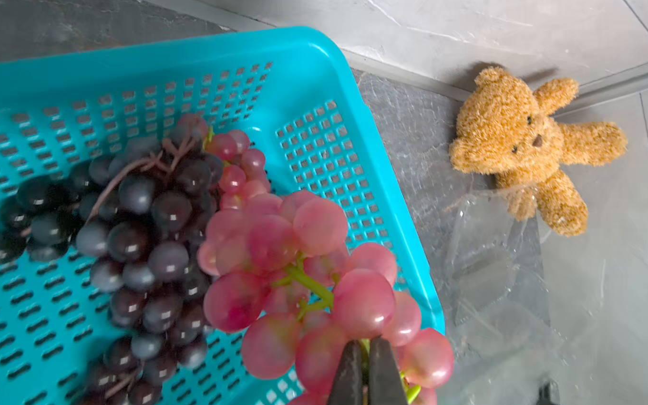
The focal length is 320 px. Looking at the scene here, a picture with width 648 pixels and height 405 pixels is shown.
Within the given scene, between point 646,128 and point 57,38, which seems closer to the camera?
point 57,38

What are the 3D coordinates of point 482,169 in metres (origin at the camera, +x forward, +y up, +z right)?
(0.439, 0.046, 0.233)

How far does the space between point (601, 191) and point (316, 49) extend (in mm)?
614

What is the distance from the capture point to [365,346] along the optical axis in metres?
0.091

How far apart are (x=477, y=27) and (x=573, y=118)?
38.3cm

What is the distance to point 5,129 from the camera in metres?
0.165

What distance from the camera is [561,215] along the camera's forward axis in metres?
0.490

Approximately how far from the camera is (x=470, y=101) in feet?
1.393

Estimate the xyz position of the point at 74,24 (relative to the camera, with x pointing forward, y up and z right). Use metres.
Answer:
(0.246, 0.119, -0.174)

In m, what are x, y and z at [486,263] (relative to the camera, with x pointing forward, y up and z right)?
(0.467, -0.086, 0.251)

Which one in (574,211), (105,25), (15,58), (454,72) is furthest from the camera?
(574,211)

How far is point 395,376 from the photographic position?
77mm

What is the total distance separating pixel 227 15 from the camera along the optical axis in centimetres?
29.9

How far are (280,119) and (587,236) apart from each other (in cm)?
62.6

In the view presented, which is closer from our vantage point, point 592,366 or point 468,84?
point 468,84

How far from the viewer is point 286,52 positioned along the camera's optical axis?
21.8cm

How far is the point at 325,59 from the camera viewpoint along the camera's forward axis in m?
0.226

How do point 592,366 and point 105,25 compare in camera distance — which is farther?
point 592,366

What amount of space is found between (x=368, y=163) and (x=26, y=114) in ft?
0.617

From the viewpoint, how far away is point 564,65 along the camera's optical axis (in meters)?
0.441

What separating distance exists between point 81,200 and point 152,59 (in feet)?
0.313

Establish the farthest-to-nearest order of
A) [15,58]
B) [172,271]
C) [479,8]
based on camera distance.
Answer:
[479,8] > [15,58] > [172,271]

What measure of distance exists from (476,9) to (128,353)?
408mm
